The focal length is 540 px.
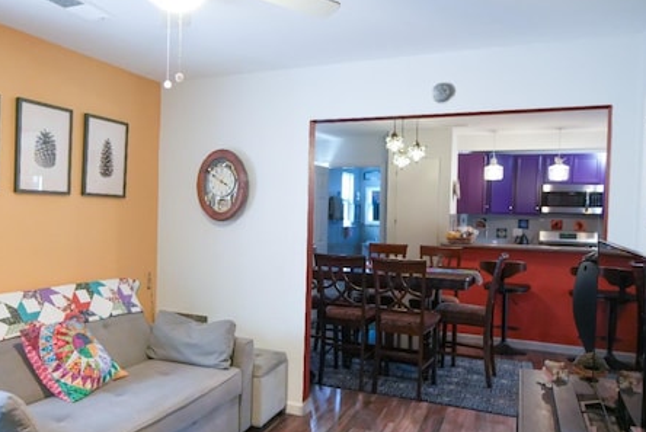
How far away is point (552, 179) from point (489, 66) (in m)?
4.39

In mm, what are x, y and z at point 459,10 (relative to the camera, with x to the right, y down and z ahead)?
(649, -991, 2735)

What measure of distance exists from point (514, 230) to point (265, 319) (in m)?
5.03

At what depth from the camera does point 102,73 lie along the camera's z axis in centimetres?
361

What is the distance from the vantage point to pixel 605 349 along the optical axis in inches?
84.0

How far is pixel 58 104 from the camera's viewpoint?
3.27 m

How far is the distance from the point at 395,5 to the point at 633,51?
4.60ft

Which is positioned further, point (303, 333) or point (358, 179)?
point (358, 179)

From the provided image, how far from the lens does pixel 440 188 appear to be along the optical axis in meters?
6.99

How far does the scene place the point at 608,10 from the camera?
2.76 metres

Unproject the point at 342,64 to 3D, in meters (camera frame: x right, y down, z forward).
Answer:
(0.12, -1.01, 3.69)

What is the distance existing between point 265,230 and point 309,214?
0.35 meters

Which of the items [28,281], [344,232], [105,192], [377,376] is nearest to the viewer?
[28,281]

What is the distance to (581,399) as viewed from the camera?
2.25 metres

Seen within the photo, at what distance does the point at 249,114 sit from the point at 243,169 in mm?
408

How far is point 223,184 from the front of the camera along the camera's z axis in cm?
398

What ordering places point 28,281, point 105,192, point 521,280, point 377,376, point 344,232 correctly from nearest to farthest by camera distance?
point 28,281, point 105,192, point 377,376, point 521,280, point 344,232

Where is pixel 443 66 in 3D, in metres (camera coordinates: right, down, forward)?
(0.73, -0.92, 3.47)

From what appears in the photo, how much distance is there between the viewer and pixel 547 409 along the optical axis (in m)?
2.29

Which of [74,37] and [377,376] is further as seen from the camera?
[377,376]

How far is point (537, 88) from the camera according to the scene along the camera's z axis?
3.29 m

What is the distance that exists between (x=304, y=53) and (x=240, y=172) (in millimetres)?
964

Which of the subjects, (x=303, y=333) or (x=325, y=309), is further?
(x=325, y=309)
